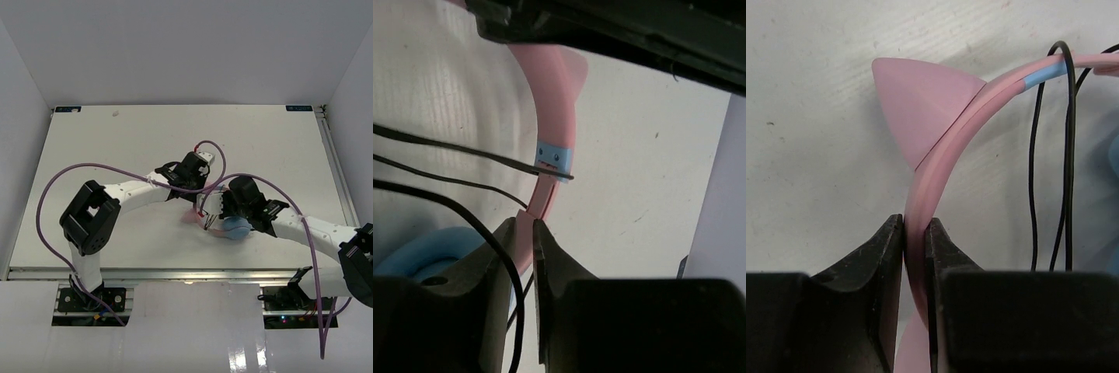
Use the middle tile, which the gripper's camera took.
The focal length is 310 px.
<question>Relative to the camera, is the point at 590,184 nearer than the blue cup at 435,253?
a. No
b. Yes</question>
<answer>a.</answer>
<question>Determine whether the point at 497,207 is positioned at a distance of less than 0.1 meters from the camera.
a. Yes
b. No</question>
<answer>b.</answer>
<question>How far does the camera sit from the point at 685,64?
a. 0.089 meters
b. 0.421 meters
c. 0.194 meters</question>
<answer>a.</answer>
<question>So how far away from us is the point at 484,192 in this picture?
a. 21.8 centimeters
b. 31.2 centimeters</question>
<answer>a.</answer>
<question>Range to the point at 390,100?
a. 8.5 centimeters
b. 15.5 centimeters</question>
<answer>b.</answer>
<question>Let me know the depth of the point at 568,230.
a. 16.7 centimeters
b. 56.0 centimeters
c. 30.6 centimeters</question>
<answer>c.</answer>
